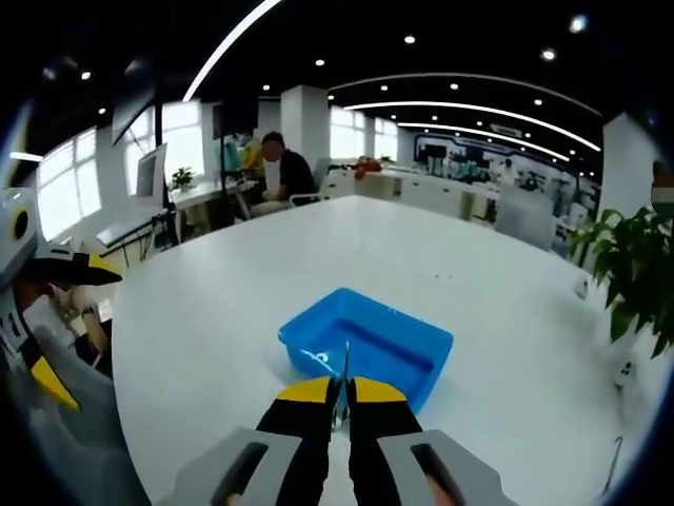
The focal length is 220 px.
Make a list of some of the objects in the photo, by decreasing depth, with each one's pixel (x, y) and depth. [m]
- computer monitor: [433, 151]; 4.523 m
- computer monitor: [475, 154]; 4.100 m
- green potted plant: [182, 178]; 2.218 m
- office chair: [322, 167]; 1.940 m
- white desk: [203, 192]; 1.797 m
- blue plastic tray: [387, 345]; 0.277 m

